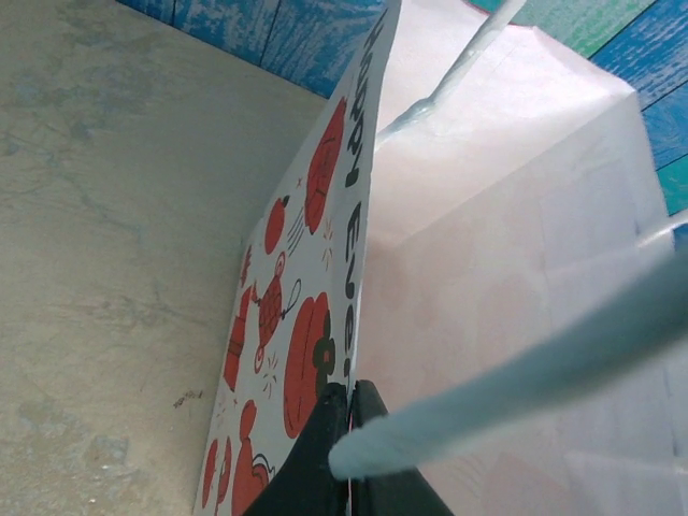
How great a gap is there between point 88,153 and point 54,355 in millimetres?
164

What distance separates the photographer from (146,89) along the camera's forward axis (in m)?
0.384

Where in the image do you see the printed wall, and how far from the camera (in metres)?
(324, 247), 0.141 metres

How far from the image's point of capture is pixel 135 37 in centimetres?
39.8

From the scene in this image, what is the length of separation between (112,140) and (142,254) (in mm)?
106

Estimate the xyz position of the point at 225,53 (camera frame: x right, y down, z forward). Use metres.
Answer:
(-0.126, -0.213, 0.433)

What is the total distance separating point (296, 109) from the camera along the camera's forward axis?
446 mm

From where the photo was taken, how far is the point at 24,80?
0.342 meters

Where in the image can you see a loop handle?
[505, 376]

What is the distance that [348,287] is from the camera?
4.42 inches

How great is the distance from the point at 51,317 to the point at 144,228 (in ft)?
0.304

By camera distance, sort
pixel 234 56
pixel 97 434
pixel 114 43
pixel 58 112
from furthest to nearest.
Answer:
pixel 234 56, pixel 114 43, pixel 58 112, pixel 97 434

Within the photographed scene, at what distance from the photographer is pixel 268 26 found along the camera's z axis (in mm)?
423

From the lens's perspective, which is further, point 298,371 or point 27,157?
point 27,157

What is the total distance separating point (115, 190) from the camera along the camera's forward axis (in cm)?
34.1

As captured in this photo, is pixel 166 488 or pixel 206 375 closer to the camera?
pixel 166 488

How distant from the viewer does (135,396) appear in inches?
11.74

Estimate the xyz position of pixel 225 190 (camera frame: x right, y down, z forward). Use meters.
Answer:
(-0.110, -0.062, 0.381)

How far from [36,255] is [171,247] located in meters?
0.093
